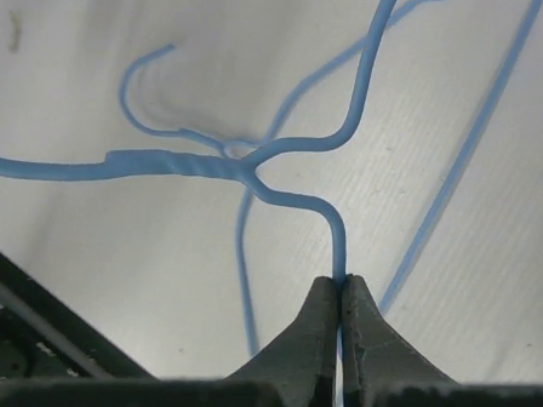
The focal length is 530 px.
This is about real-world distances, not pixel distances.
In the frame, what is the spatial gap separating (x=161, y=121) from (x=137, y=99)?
0.03m

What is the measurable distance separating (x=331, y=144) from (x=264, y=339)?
0.439 ft

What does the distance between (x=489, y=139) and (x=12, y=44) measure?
357 mm

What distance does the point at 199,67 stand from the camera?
1.141ft

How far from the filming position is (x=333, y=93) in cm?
30.5

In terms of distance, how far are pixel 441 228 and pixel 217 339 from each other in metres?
0.17

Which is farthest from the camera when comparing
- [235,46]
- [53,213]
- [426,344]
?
[53,213]

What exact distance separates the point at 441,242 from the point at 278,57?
147mm

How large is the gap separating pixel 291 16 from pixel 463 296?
0.624ft

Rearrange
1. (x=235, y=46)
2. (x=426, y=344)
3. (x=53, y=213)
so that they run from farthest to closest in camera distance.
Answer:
(x=53, y=213) > (x=235, y=46) > (x=426, y=344)

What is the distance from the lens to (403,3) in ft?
0.92

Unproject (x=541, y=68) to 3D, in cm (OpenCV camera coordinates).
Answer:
(13.5, -6.8, 24.9)

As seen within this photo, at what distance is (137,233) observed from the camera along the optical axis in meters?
0.39

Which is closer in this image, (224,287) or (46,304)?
(224,287)

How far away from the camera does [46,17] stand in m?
0.41

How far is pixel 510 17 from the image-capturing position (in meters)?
0.26

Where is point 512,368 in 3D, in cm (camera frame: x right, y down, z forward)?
(13.1, 9.0, 26.6)

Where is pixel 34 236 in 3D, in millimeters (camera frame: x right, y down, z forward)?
(-182, 27, 436)

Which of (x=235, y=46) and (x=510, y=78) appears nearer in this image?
(x=510, y=78)

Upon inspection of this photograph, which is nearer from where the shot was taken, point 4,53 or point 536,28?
point 536,28

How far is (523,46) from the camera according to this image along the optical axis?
25.3cm

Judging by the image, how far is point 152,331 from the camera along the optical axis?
1.269 ft

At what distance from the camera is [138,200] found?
382 millimetres
